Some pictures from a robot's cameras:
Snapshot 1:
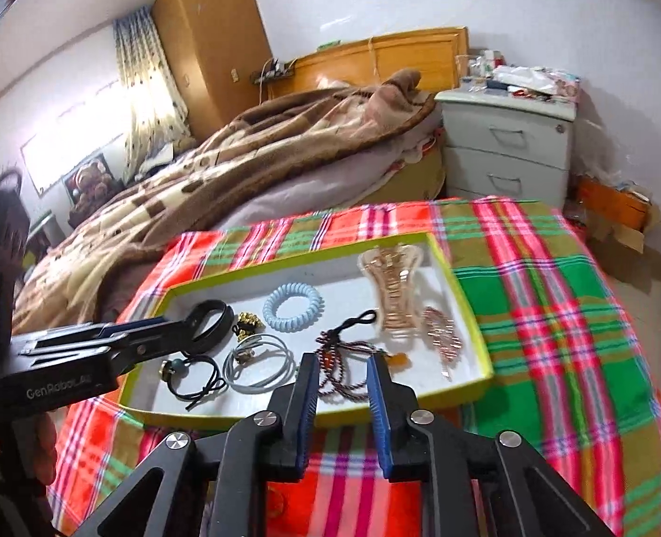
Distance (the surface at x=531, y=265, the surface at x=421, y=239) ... 109 millimeters
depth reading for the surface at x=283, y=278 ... 275 millimeters
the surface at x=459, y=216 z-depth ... 304 millimeters
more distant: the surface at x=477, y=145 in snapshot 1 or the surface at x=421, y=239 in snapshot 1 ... The surface at x=477, y=145 in snapshot 1
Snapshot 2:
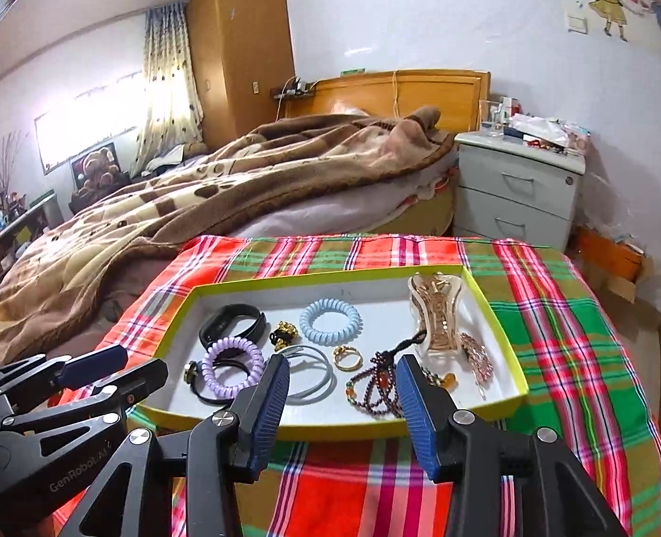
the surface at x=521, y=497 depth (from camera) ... 47 millimeters
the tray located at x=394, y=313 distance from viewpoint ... 260 millimeters
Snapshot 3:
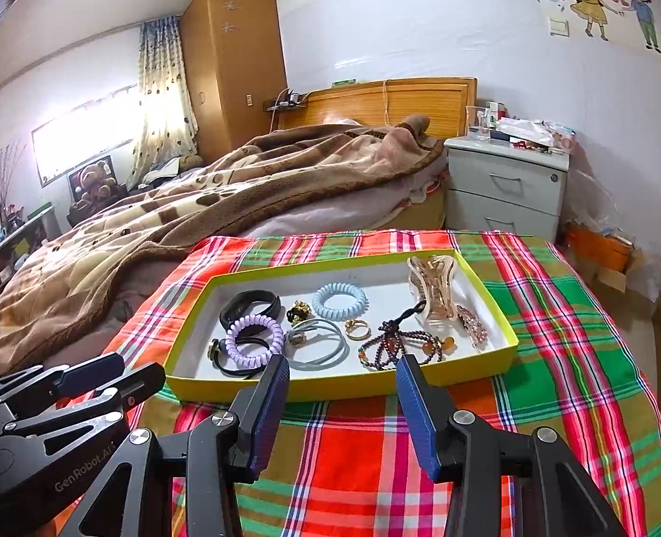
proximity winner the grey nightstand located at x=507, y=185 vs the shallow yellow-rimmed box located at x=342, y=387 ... The shallow yellow-rimmed box
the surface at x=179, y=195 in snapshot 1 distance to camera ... 778 millimeters
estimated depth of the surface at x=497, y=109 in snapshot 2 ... 680 millimeters
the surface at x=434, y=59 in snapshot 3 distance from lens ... 1106 millimeters
